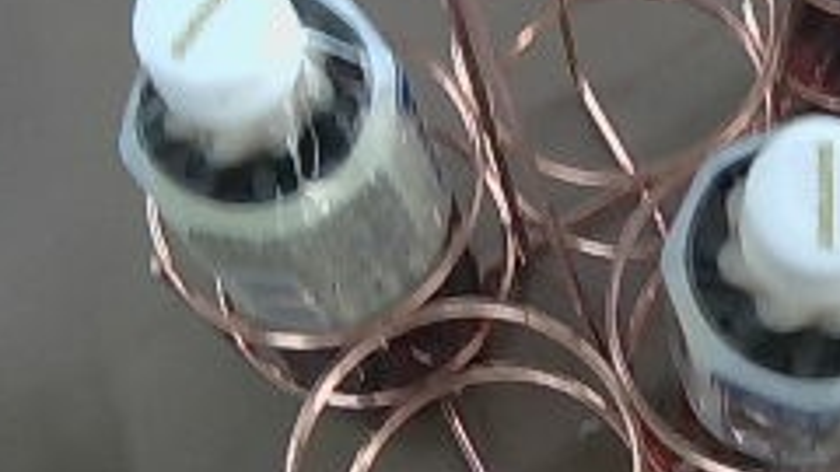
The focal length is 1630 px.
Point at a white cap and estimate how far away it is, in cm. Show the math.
Location: (824, 218)
Endpoints: (799, 327), (838, 121)
Size in the image = sqrt((838 - 799)^2 + (327 - 121)^2) = 210 px
Actual size ≈ 4.3 cm
Distance = focal length * actual size / size in the image = 1630 * 4.3 / 210 = 33.4 cm
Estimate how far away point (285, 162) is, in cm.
35.4
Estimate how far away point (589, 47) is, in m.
0.54
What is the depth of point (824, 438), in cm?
37.0
